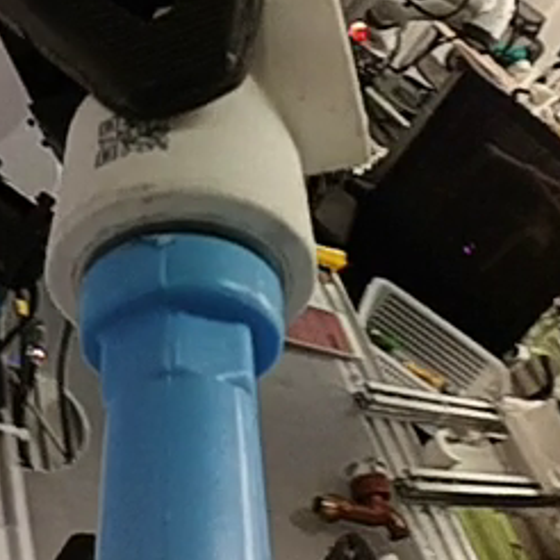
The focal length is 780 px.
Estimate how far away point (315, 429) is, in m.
0.76
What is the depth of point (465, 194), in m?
1.62
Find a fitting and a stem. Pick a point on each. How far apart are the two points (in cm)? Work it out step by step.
Fitting: pixel (180, 183), depth: about 9.6 cm
Stem: pixel (180, 479), depth: about 7.9 cm
Offset across the image: about 3.2 cm
Depth offset = 9.6 - 7.9 = 1.7 cm
Distance = sqrt(offset across the image^2 + depth offset^2) = sqrt(3.2^2 + 1.7^2) = 3.6 cm
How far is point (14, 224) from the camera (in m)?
0.52
